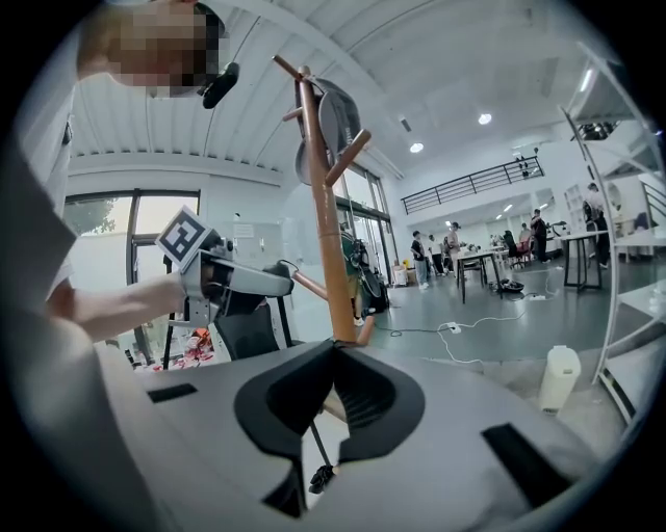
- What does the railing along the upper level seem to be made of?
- Dark metal
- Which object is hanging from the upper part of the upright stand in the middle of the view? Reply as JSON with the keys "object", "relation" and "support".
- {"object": "grey cap-like item", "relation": "hanging on", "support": "wooden coat rack"}
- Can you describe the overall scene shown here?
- A fisheye view shows a bright, white-walled indoor workspace with a high ceiling, large windows and a railed upper level. A wooden coat rack stands in the middle, with a person holding a device that bears a black-and-white square marker on the left. Several people stand near tables in the background, and black gripper fingers are at the bottom.
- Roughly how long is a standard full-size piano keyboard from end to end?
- About 1.2 metres
- camera to the wooden coat rack pole at (325, 240) distance pls
Use m. No need to be exact.
- 0.2 meters
- How much farther away does the spot at pixel (415, 306) sit than the spot at pixel (234, 211) in m? No need to be exact.
- 0.7 meters
